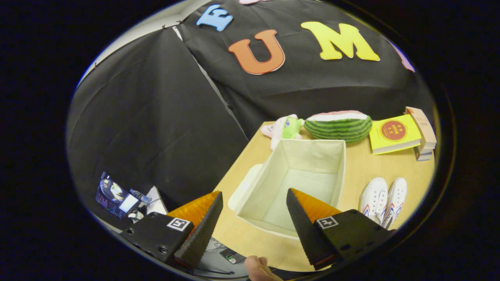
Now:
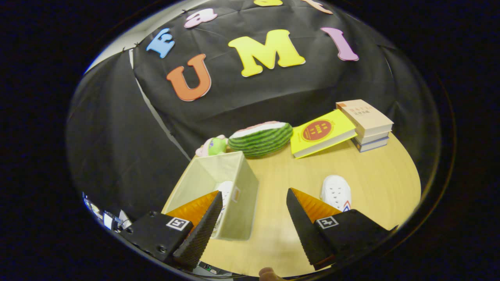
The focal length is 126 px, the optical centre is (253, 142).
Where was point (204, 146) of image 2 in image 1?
[276, 124]
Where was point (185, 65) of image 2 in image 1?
[252, 39]
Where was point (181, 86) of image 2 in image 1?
[247, 58]
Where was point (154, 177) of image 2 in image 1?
[204, 152]
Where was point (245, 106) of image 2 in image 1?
[322, 89]
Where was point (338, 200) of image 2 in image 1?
[399, 201]
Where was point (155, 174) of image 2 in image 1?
[205, 149]
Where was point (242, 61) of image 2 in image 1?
[320, 43]
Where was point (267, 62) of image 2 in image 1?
[346, 50]
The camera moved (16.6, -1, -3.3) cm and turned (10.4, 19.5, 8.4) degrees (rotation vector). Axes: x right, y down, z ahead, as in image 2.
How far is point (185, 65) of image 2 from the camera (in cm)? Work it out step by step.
Match in image 1: (252, 39)
Lens distortion: too large to triangulate
Depth by eye ≈ 56.5 cm
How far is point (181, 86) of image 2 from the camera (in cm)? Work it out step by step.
Match in image 1: (247, 58)
Lens distortion: too large to triangulate
Depth by eye ≈ 65.3 cm
